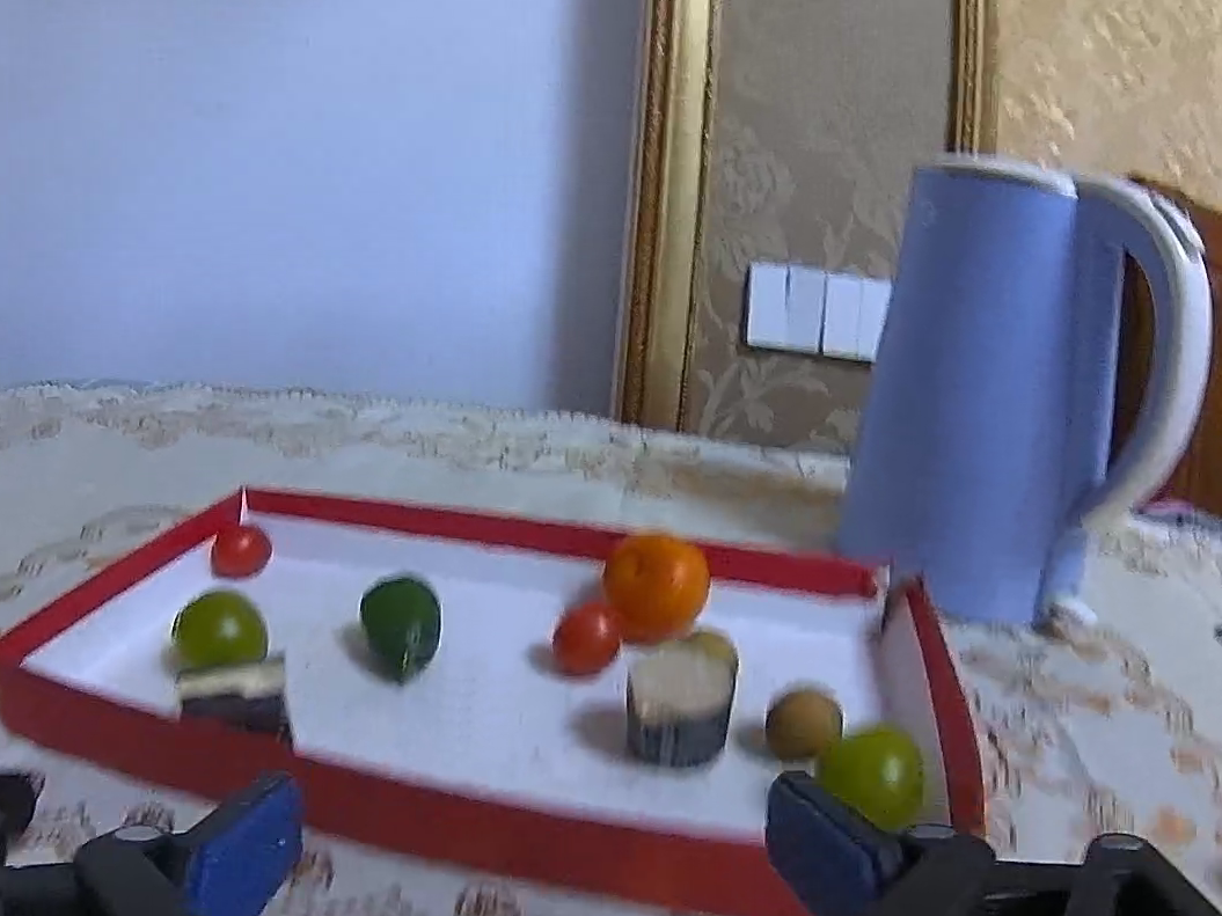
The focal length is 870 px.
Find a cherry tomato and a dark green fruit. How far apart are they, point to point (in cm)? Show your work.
Cherry tomato: pixel (587, 638), depth ≈ 32.2 cm
Dark green fruit: pixel (401, 613), depth ≈ 31.5 cm
Gap across the image ≈ 6.9 cm
Depth gap = 32.2 − 31.5 = 0.7 cm
Straight-line distance = √(gap across the image² + depth gap²) = √(6.9² + 0.7²) = 6.9 cm
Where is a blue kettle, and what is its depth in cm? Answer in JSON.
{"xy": [980, 482], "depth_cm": 38.2}
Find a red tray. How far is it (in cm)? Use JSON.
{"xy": [503, 827], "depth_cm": 21.6}
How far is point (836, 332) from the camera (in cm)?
90.0
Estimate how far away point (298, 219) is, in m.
0.959
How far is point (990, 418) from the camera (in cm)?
37.2
